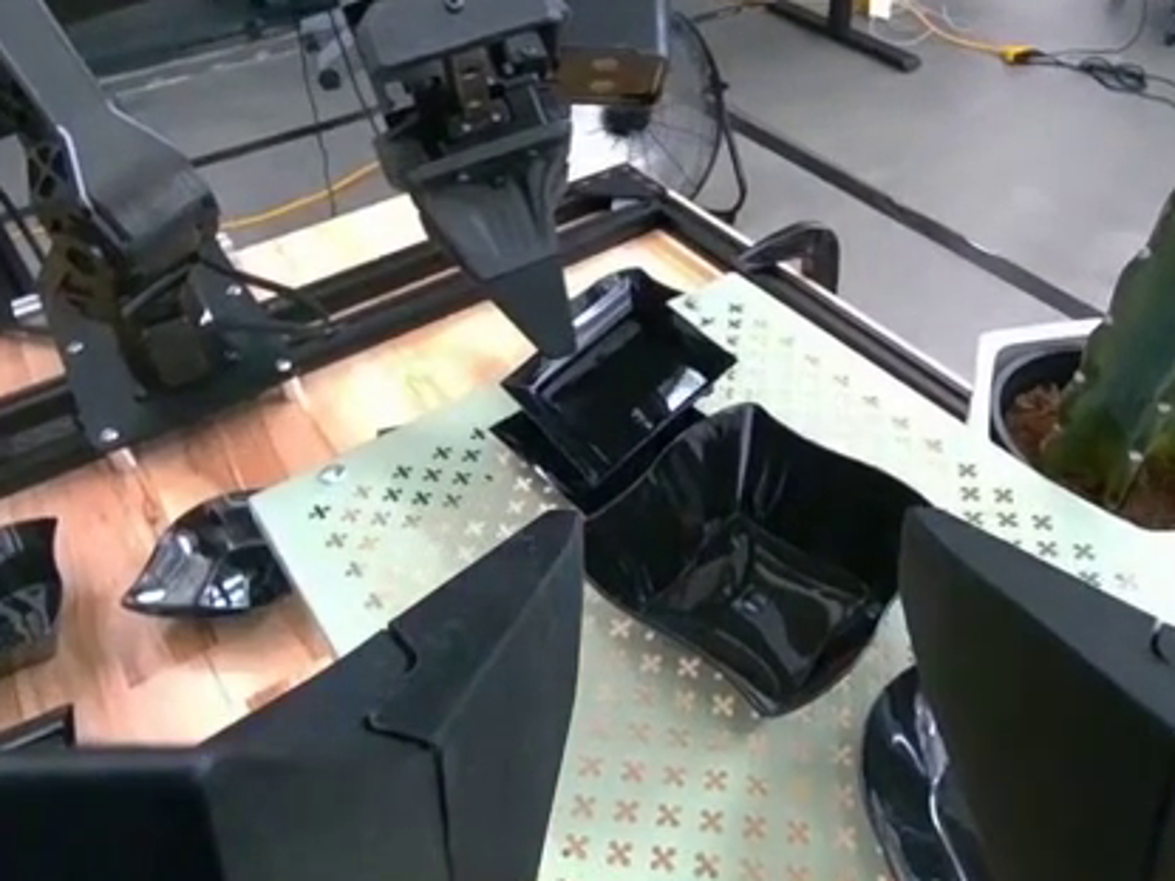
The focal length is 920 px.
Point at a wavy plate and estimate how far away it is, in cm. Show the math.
Pixel: (743, 550)
Endpoints: (648, 463), (877, 629)
Span in the image = √((877 - 648)² + (629 - 463)²) = 283 px
Real span ≈ 8.7 cm
Depth = focal length × real span / span in the image = 920 × 8.7 / 283 = 28.3 cm
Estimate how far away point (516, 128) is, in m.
0.301
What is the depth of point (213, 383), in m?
0.578
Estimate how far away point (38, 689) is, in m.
0.439
